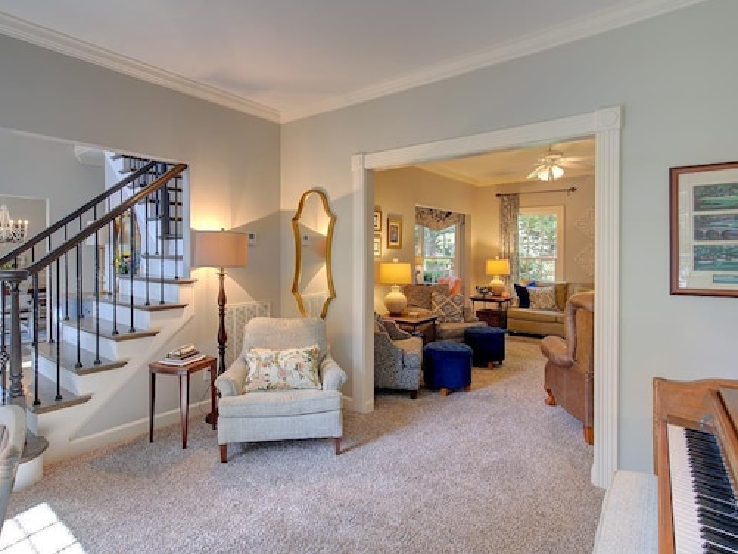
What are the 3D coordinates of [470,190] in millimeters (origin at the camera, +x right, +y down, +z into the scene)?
(1888, -1610, 8105)

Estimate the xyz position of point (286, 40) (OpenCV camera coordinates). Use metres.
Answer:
(-0.55, -1.57, 2.85)

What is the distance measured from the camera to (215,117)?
3782 mm

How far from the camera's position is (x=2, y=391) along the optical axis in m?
3.17

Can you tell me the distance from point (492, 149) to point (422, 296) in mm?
3248

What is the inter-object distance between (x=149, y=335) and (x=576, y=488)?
125 inches

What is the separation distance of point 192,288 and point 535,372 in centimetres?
397

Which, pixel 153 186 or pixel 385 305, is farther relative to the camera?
pixel 385 305

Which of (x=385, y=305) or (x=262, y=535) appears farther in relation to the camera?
(x=385, y=305)

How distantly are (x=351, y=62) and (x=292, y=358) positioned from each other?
2.24 meters

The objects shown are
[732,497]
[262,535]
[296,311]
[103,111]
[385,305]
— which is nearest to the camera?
[732,497]

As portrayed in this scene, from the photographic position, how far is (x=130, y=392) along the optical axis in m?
3.32

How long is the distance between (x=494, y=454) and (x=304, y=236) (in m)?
2.49

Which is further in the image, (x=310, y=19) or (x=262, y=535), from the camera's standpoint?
(x=310, y=19)

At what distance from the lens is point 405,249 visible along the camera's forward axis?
660cm

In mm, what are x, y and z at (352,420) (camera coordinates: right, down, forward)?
(-140, 1209, 3669)

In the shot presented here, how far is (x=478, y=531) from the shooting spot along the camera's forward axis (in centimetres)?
220

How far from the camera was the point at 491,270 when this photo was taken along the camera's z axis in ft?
25.0

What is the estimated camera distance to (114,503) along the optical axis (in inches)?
94.0

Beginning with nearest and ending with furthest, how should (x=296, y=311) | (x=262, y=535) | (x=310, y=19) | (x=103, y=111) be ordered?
(x=262, y=535) → (x=310, y=19) → (x=103, y=111) → (x=296, y=311)

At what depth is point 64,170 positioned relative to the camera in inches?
263

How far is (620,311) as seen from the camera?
8.53 feet

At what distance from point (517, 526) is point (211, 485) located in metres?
1.74
